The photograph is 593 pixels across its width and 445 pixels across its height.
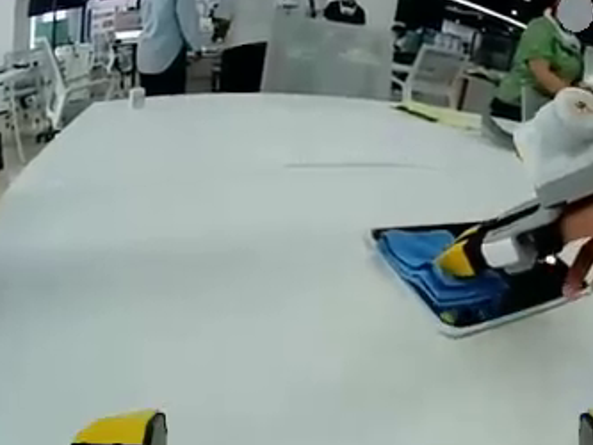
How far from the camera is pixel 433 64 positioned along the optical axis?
2668mm

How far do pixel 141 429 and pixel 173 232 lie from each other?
323mm

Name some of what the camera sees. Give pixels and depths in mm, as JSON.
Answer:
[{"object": "table", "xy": [218, 260], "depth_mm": 356}]

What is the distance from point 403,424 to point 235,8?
2.420 metres

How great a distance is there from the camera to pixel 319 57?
122.0 cm

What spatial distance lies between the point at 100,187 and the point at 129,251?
0.186 metres

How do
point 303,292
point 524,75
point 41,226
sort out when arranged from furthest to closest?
point 524,75 > point 41,226 > point 303,292

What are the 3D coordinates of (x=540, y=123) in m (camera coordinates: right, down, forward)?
(0.173, -0.076, 0.226)

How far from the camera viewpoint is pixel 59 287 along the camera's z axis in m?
0.303

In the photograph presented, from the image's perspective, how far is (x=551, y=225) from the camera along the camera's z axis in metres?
0.236

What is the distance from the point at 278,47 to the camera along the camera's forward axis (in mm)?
1179

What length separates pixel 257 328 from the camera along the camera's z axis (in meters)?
0.284

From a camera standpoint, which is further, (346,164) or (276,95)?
(276,95)

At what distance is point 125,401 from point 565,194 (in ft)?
1.112

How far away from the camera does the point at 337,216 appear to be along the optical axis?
17.70 inches

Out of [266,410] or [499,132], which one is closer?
[266,410]

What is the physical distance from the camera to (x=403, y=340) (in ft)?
0.911

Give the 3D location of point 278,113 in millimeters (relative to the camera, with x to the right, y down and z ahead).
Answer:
(-48, -264, 892)
